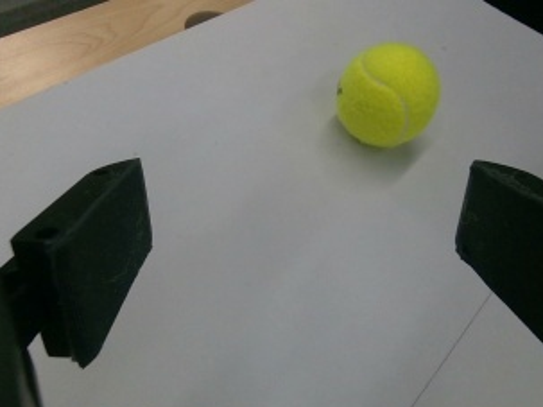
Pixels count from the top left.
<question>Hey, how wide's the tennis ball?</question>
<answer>About 6 centimeters.</answer>
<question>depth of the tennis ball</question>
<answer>About 23 centimeters.</answer>
